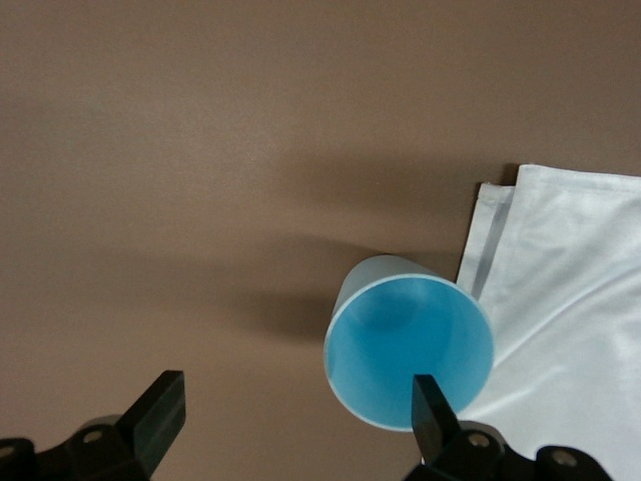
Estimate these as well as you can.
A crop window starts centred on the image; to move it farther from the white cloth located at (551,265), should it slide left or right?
left
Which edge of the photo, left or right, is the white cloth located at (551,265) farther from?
left
